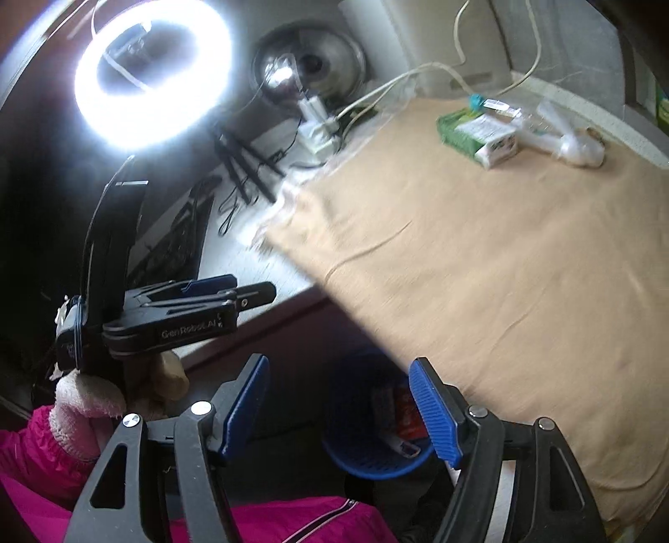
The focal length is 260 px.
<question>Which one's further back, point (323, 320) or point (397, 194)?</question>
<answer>point (323, 320)</answer>
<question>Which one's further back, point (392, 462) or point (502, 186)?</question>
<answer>point (392, 462)</answer>
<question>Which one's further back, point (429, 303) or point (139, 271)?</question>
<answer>point (139, 271)</answer>
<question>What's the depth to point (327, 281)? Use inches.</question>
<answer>9.9</answer>
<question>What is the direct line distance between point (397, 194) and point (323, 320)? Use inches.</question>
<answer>8.3</answer>
